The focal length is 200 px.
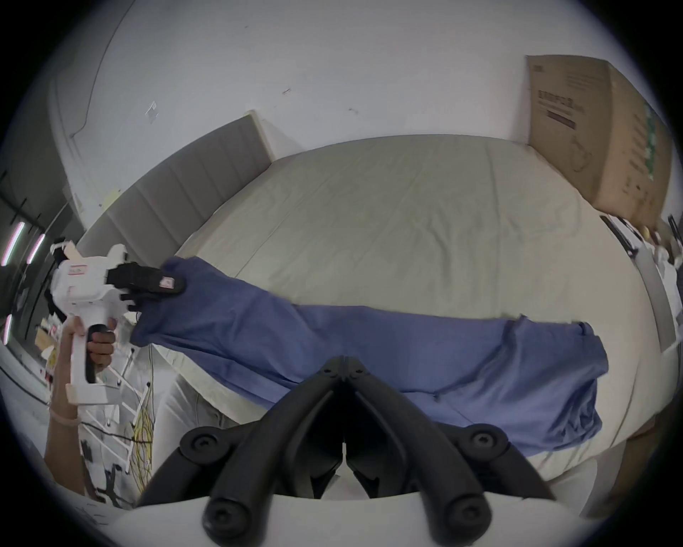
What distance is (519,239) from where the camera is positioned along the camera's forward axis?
268mm

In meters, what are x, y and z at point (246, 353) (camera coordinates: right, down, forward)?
(-0.127, 0.107, 0.240)

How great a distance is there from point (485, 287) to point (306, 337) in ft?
0.843

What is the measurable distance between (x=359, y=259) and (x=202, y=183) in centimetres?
84.4

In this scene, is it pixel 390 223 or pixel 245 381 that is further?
pixel 390 223

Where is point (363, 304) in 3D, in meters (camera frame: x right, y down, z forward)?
(0.031, 0.043, 0.281)

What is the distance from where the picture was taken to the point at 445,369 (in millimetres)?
185

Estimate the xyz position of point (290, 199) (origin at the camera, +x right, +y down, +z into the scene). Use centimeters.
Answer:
(-15.5, -22.7, 58.1)

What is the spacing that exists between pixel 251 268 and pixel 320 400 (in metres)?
0.388

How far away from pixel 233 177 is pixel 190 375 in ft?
3.105

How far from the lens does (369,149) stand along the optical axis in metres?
0.746

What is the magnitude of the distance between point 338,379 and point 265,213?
23.03 inches

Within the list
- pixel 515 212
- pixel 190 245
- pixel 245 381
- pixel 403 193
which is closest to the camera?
pixel 245 381

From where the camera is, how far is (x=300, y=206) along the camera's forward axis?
0.530 m

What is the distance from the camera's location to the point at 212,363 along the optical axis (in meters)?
0.224

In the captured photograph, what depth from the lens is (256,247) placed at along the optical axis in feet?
1.494

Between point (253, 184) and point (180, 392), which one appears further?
point (253, 184)

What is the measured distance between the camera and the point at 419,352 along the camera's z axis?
20.7 cm

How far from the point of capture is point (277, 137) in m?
1.027

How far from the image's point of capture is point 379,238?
360mm

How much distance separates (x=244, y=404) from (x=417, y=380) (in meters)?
0.231

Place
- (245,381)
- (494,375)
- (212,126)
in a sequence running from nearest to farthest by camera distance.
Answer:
(494,375), (245,381), (212,126)

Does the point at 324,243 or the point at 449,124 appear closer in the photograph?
the point at 324,243
